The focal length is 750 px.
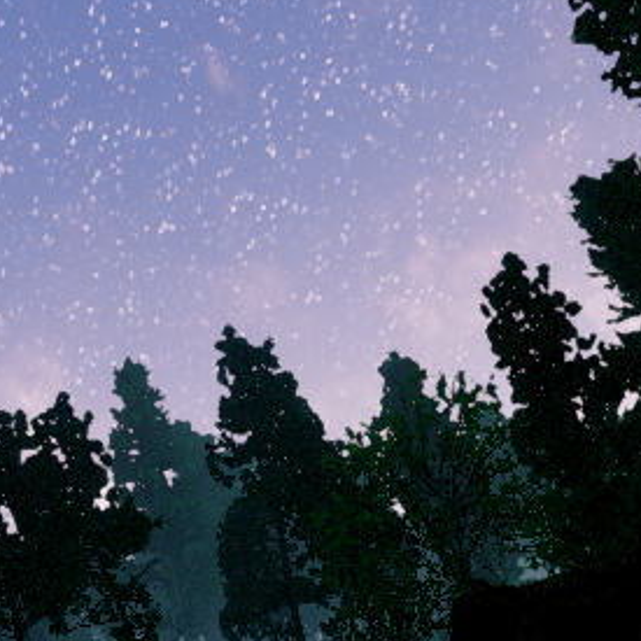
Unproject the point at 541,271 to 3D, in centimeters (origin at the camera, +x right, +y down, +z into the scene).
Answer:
(1295, -259, 4821)

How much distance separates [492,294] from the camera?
4860 cm

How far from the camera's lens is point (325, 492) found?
67151 millimetres

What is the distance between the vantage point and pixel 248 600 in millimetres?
67907

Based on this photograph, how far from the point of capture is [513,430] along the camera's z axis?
43146mm

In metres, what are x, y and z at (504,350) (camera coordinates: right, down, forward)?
(10.51, 1.97, 45.75)

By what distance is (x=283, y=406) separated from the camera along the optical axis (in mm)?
76126

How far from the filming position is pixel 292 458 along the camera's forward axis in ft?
236

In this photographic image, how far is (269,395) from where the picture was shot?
73.8 metres

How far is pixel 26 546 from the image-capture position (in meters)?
58.7

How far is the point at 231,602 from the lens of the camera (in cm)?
7082
